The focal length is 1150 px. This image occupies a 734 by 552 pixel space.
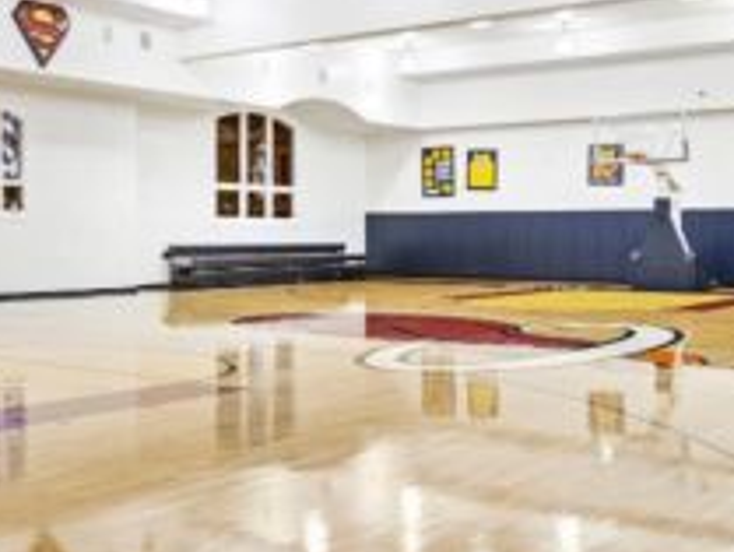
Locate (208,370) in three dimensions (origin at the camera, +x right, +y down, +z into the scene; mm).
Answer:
(-1041, 617, 7442)

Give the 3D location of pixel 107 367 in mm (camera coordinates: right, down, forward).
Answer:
(-1721, 610, 7447)

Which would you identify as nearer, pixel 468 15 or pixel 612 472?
pixel 612 472

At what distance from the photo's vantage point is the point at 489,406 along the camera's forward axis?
20.9 feet

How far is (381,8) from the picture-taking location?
13.4 metres

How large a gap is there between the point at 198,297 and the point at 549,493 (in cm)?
1059

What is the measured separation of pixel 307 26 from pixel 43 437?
32.4ft

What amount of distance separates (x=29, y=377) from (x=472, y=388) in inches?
103

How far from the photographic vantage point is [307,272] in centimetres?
1867

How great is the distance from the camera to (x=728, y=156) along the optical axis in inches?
725

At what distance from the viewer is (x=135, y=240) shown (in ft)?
51.2

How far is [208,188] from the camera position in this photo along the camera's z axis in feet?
57.2

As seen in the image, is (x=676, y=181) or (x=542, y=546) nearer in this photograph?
(x=542, y=546)

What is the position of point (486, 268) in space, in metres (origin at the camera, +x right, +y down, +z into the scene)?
(1.79, -0.13, 19.96)

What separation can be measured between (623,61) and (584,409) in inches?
496

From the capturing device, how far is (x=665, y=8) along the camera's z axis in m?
16.2

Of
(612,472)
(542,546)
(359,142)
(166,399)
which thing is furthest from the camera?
(359,142)

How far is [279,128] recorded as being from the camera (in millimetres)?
18945

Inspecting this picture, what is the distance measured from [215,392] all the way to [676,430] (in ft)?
7.63

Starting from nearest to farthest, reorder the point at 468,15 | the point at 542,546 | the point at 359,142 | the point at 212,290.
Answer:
the point at 542,546
the point at 468,15
the point at 212,290
the point at 359,142

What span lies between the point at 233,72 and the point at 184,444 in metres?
12.0

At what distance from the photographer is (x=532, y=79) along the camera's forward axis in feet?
62.2

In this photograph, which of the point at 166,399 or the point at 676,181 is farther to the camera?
the point at 676,181
